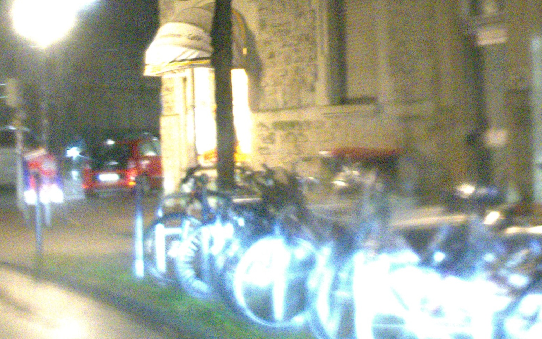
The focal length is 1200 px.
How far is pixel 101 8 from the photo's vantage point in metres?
58.4

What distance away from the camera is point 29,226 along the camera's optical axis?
19.0 meters

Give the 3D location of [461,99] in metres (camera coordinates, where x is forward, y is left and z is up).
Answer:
(15.51, -2.47, 0.90)

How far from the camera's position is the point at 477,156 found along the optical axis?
15558 mm

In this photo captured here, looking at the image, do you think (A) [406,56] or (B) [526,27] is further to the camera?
(A) [406,56]

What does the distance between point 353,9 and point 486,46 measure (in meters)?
2.96

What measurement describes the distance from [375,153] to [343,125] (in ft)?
6.24

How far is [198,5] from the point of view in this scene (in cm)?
2064

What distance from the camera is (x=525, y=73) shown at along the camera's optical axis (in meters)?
14.3

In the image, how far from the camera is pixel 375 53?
17.2 m

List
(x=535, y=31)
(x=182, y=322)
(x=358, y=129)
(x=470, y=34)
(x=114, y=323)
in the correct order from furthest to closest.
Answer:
(x=358, y=129) → (x=470, y=34) → (x=535, y=31) → (x=114, y=323) → (x=182, y=322)

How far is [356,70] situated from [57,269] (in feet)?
20.5

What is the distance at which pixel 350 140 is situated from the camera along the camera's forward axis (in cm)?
1750

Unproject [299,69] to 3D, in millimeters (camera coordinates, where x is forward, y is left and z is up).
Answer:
(18682, -440, 1542)

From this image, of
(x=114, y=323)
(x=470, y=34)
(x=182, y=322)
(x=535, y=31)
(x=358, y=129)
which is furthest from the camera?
(x=358, y=129)

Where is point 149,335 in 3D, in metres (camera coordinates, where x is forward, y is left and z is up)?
(9.67, 0.98, -1.33)

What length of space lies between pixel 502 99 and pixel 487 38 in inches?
31.5

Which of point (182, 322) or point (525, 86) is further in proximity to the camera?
point (525, 86)

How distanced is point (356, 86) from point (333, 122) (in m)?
0.63

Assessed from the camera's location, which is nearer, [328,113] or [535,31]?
[535,31]

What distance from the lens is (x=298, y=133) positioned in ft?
61.3

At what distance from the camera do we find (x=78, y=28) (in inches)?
2385

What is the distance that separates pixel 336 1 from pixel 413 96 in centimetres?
236
